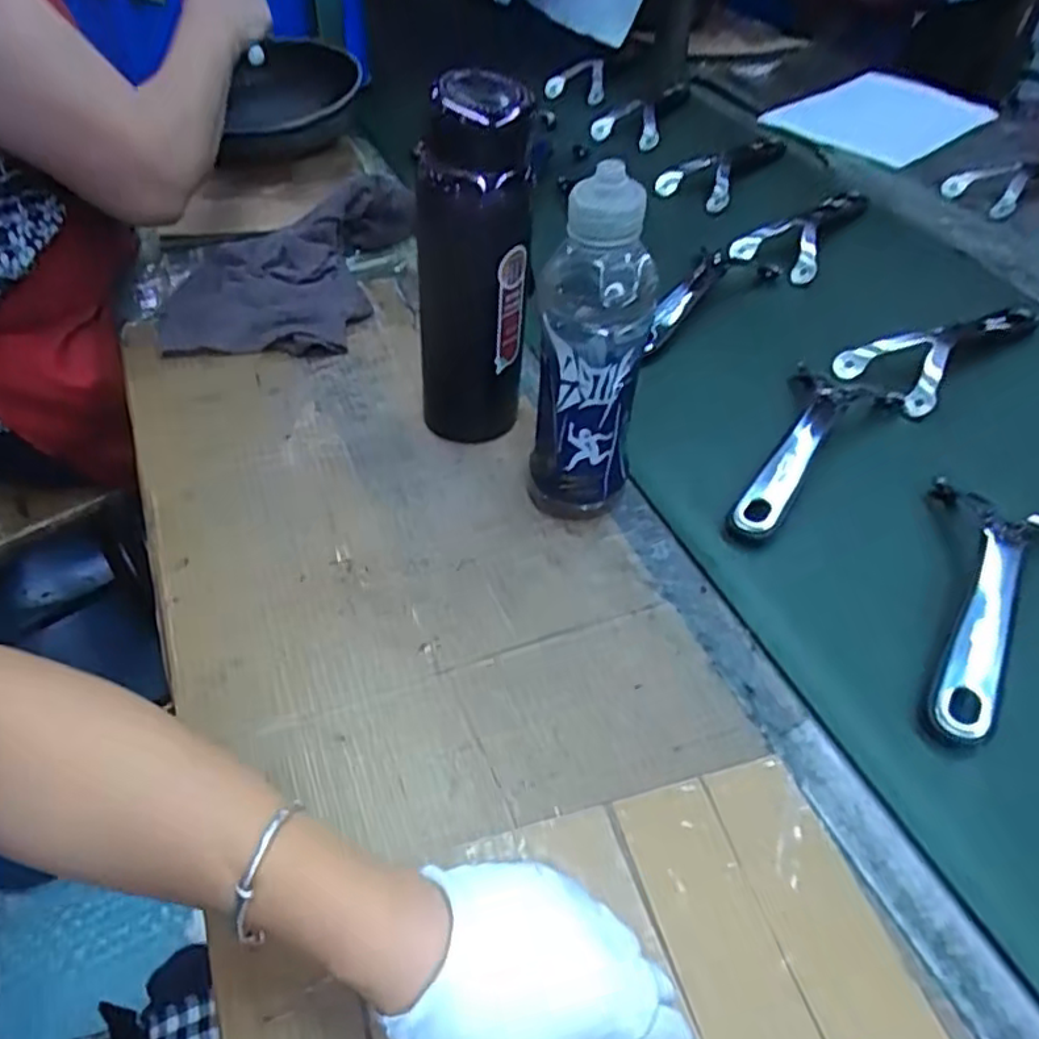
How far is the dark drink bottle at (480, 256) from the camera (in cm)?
53.9
